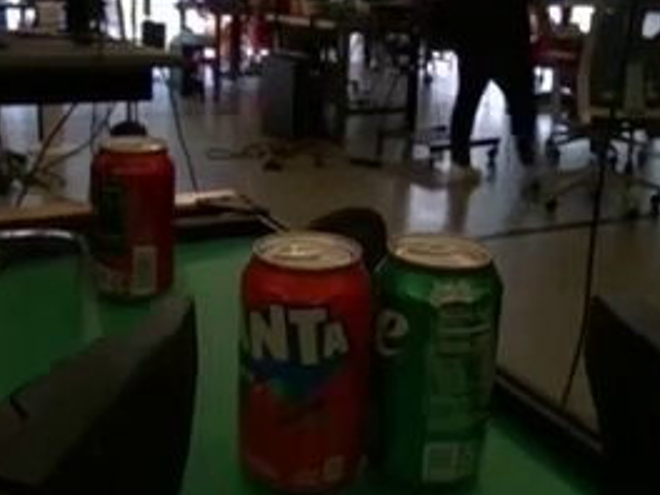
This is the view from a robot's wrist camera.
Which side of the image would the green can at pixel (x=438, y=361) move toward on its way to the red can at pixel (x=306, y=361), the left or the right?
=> Left.
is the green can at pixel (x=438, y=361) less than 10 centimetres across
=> Yes.
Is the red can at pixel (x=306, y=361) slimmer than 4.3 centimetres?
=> No.
